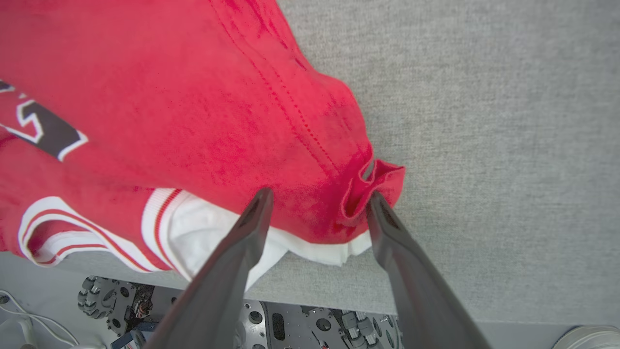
> what is distance of the spot at pixel <565, 183> to the camera
It's about 10.8 centimeters away.
> what is distance of the spot at pixel <515, 122> to the camera
It's about 10.5 centimeters away.
> what is distance of the spot at pixel <471, 273> to the camera
It's about 13.1 centimeters away.
> what is distance of the spot at pixel <79, 249> to the camera
It's about 19.1 centimeters away.
